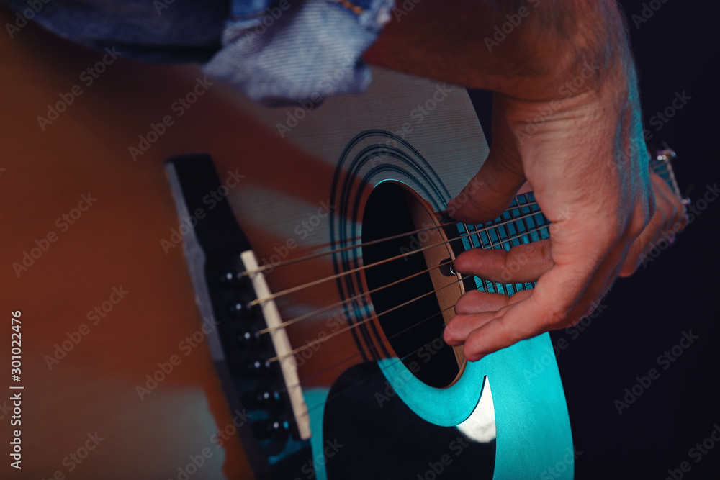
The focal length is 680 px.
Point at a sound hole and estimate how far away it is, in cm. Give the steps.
Position in the image: (418, 309)
Edge pixels: (376, 187), (433, 386)
Size in pixels = sqrt((433 - 376)**2 + (386 - 187)**2) = 207 px
Physical size ~ 10.0 cm
Distance from the camera = focal length * physical size / size in pixels = 680 * 10.0 / 207 = 32.9 cm
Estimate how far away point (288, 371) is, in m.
0.236
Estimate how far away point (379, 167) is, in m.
0.322
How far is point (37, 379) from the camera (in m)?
0.201
